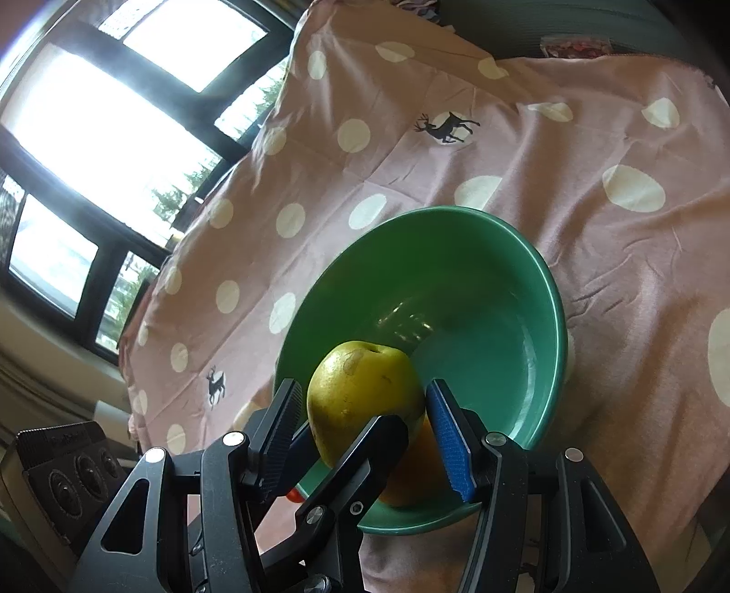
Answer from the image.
The camera's distance to the spot at pixel column 351, row 505 comes out to 7 cm.
From the viewpoint of this photo, the spot at pixel column 492, row 238 is 15 cm away.
Seen from the camera, the spot at pixel column 580, row 434 lies at a depth of 11 cm.
The estimated depth of the spot at pixel column 374, row 454 from the camera is 9 cm.
Seen from the camera, of the spot at pixel column 442, row 517 and the spot at pixel column 300, row 259 the further one is the spot at pixel column 300, row 259.
